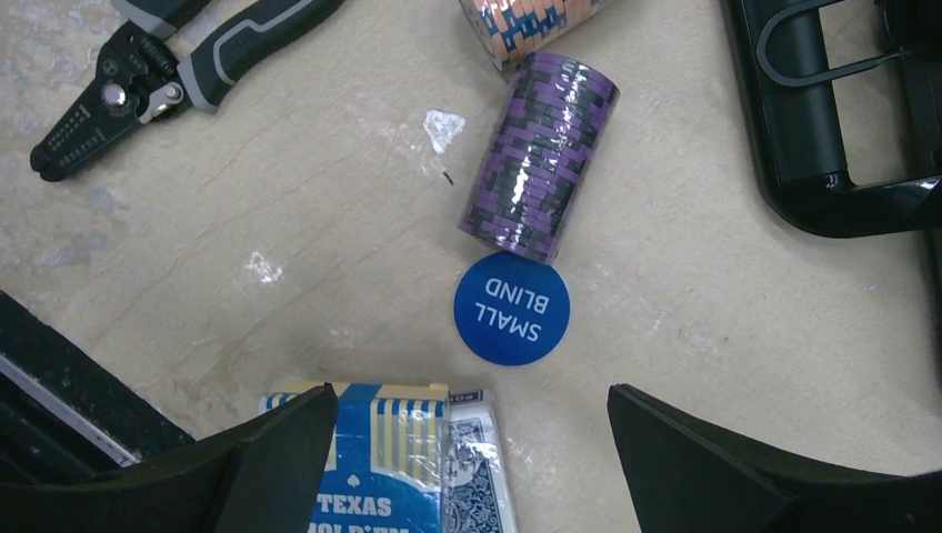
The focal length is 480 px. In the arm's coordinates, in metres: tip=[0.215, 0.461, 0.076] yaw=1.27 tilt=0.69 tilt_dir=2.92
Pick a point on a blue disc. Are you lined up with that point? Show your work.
Blue disc: pixel (511, 294)
Where the gripper would land if lowered vertically: (481, 350)
Offset right in the image ≈ 0.012 m
Offset up in the image ≈ 0.025 m
Image right, in the arm's axes = (cos(yaw), sin(yaw)) = (cos(1.27), sin(1.27)) = (0.296, 0.955)
Image up, in the arm's axes = (-sin(yaw), cos(yaw)) = (-0.955, 0.296)
Move = offset right × image right + offset up × image up = 0.012 × (0.296, 0.955) + 0.025 × (-0.955, 0.296) = (-0.020, 0.019) m
Goal = tip + move = (0.215, 0.461) + (-0.020, 0.019) = (0.195, 0.480) m
Distance to move = √((-0.020)² + 0.019²) = 0.028 m
Lined up (within 0.02 m)? 0.028 ≥ 0.02, so no
